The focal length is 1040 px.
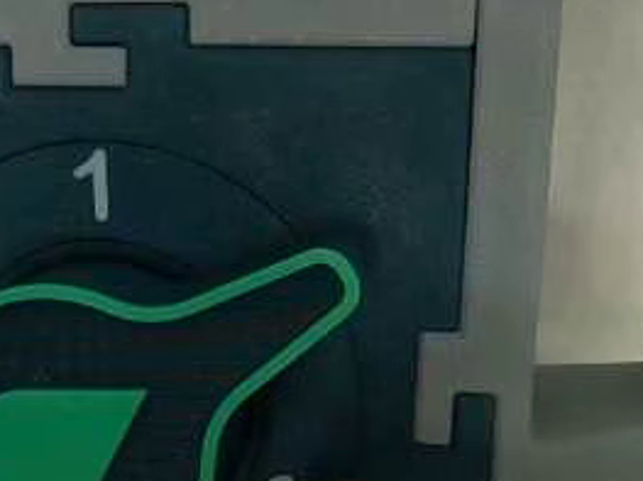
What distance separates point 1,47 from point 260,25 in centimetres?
3.6

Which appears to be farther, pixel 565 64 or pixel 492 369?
pixel 565 64

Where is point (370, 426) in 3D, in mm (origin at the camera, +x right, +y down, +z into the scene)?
(7, 26, 144)

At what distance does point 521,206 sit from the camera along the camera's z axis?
13.7cm

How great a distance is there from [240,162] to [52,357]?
3.6 cm

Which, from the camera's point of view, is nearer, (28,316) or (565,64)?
(28,316)

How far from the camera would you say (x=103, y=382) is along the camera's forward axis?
0.126 meters

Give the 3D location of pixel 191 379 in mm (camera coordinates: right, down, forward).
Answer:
(-16, 17, 125)

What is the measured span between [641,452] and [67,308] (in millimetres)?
78

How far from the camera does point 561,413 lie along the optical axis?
0.485 ft

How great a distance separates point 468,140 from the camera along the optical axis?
0.450 feet

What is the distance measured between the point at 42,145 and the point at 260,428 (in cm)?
4.9

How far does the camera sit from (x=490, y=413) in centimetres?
14.2

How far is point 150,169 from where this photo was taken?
0.142 meters

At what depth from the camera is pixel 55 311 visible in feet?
0.416

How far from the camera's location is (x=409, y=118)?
0.137m

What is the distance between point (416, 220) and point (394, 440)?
0.101 ft

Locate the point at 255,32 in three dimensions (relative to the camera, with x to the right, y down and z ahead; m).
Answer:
(-0.009, -0.027, 0.138)

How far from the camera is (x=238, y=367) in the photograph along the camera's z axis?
0.407 feet

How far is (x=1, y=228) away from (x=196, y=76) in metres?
0.035
